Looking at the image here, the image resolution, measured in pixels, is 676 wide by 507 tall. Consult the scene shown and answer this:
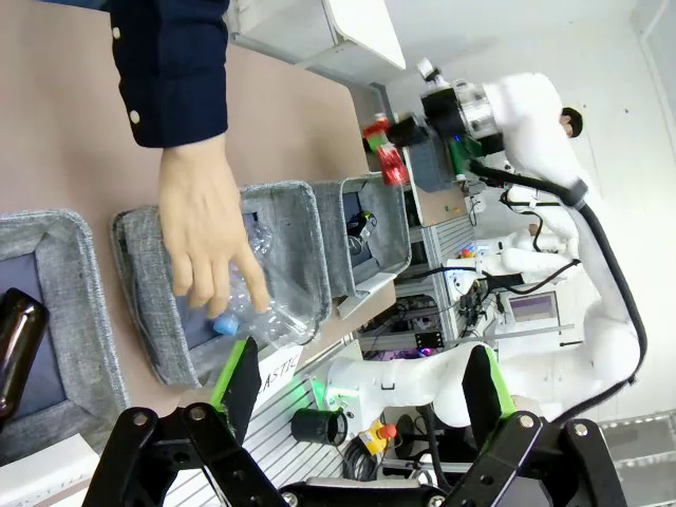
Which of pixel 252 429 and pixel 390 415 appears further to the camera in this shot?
pixel 390 415

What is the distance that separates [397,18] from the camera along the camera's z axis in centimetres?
234.1

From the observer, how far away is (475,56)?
283.8 cm

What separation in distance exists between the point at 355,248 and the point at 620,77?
295.7 centimetres

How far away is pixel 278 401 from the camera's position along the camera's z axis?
2.598 feet

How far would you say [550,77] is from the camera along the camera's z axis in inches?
100.07

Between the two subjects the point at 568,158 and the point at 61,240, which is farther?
the point at 568,158

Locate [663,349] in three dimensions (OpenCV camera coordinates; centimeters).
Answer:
(279.6, 77.3, 236.2)

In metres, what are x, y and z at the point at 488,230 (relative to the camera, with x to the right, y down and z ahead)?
(1.163, -0.219, 2.809)

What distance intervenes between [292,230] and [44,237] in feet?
1.242

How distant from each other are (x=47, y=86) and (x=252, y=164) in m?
0.369

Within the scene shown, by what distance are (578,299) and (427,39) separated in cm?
246.5

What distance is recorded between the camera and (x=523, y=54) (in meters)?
2.609

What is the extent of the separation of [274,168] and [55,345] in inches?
18.88

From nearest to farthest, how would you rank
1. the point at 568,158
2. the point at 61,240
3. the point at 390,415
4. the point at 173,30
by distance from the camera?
the point at 173,30 < the point at 61,240 < the point at 568,158 < the point at 390,415

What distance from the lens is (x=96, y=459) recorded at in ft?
0.903

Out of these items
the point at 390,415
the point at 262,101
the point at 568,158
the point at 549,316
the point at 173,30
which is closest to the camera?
the point at 173,30

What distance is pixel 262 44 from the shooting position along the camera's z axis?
206.3 cm

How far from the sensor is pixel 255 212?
60.5 centimetres

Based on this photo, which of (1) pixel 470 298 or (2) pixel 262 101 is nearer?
(2) pixel 262 101

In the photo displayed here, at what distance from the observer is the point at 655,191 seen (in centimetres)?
225.8

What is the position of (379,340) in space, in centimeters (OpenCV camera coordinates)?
(23.4, 46.0, 212.1)

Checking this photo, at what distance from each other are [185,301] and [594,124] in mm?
3190
